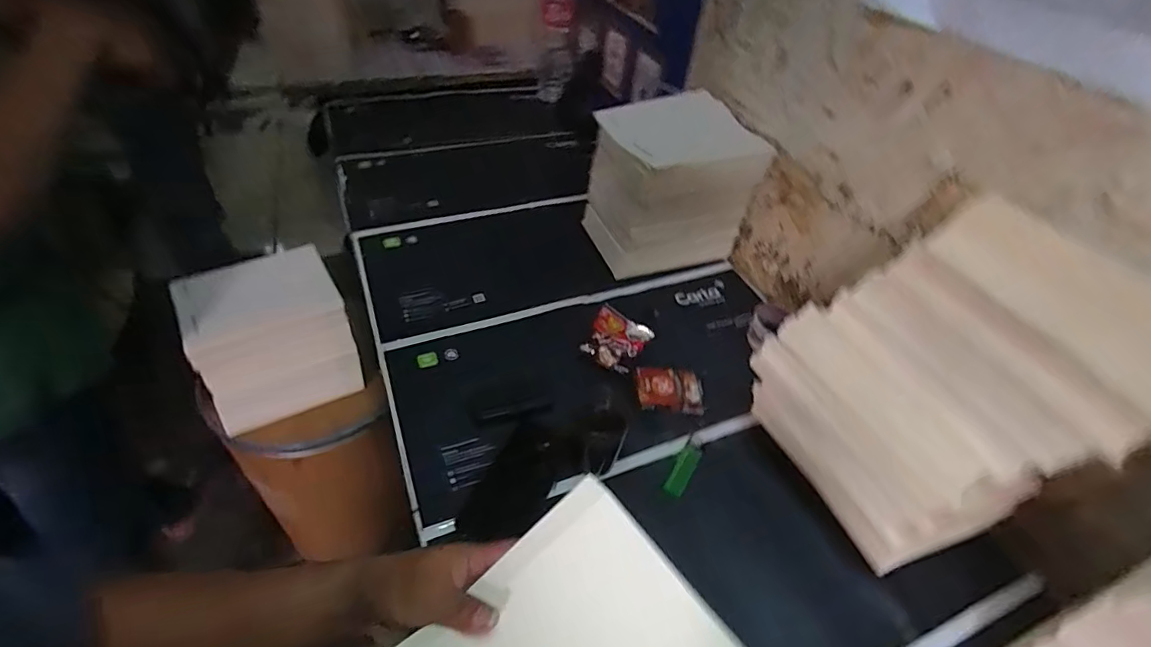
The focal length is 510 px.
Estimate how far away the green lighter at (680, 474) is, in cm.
61.0
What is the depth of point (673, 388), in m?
0.668
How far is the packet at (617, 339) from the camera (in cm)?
73.7
